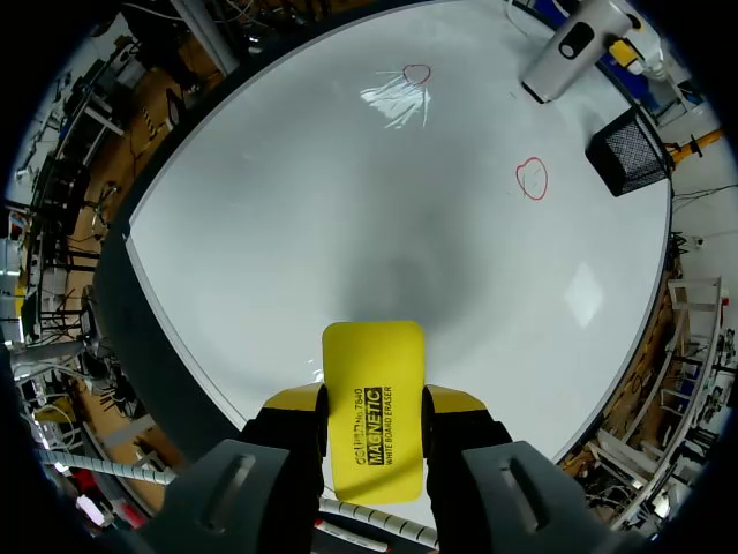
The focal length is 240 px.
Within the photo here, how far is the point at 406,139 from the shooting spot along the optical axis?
181mm

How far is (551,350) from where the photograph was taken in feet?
0.567

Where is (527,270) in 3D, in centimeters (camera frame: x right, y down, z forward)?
(12.8, -1.0, 17.6)

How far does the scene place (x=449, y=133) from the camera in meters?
0.181

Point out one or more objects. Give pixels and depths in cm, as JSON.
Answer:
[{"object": "eraser", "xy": [371, 404], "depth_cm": 9.7}]

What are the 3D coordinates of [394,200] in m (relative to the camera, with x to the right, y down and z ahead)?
(0.015, -0.063, 0.179)

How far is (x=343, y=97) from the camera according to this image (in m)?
0.184

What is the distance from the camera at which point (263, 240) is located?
0.593 ft

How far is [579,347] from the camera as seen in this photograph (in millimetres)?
172

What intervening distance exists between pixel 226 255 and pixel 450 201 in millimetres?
192

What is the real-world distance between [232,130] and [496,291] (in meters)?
0.296

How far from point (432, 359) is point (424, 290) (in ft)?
0.175

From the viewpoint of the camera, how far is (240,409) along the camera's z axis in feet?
0.580

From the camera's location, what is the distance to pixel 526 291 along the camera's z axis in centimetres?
17.5

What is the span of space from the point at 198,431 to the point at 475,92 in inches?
18.53
